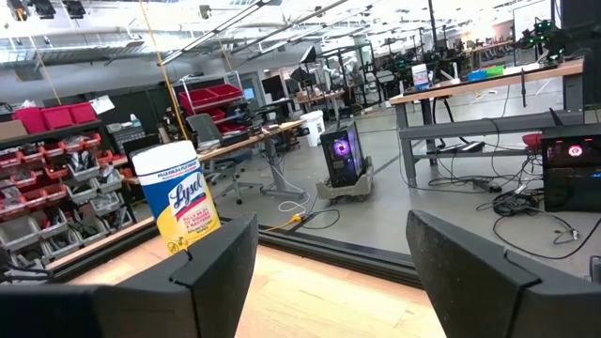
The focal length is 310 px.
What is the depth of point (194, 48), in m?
4.667
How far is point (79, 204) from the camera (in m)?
1.928
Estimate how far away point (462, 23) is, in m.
4.192
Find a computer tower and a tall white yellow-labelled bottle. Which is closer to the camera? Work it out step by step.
Computer tower: at (341, 144), depth ≈ 250.7 cm
Tall white yellow-labelled bottle: at (167, 167), depth ≈ 50.3 cm
Depths: 50.3 < 250.7
Answer: tall white yellow-labelled bottle
